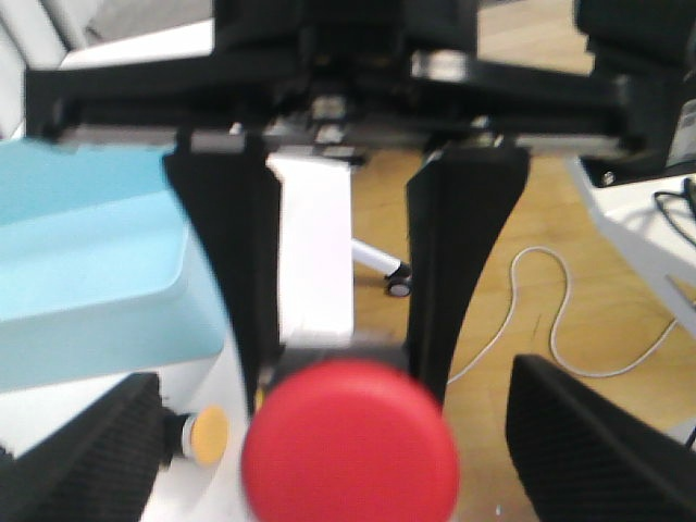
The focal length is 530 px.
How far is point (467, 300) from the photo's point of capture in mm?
134

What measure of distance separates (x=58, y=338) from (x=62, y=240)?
179 millimetres

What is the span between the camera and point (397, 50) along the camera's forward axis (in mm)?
111

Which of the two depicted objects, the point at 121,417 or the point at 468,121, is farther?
the point at 468,121

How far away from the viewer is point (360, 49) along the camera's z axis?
10.9cm

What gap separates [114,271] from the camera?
483 millimetres

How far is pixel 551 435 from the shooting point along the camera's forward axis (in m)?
0.088

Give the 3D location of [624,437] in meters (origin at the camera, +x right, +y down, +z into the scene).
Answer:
(0.038, 0.028, 0.074)

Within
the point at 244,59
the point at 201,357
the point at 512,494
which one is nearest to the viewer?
the point at 244,59

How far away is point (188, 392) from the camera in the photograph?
0.399 metres

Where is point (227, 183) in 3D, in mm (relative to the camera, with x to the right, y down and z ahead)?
(-30, -13, 132)

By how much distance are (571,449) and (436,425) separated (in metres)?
0.021

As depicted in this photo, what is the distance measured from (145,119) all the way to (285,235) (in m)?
0.347

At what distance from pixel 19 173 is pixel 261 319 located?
1.892ft

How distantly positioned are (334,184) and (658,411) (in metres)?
0.883

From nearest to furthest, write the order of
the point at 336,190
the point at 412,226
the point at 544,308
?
1. the point at 412,226
2. the point at 336,190
3. the point at 544,308

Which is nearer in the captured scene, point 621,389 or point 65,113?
point 65,113

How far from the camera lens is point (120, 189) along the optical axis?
552 mm

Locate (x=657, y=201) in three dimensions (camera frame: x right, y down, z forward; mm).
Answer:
(226, -26, 393)

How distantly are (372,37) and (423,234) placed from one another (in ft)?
0.166

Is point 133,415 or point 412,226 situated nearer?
point 133,415

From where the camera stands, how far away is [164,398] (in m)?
0.398

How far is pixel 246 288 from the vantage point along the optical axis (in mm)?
142
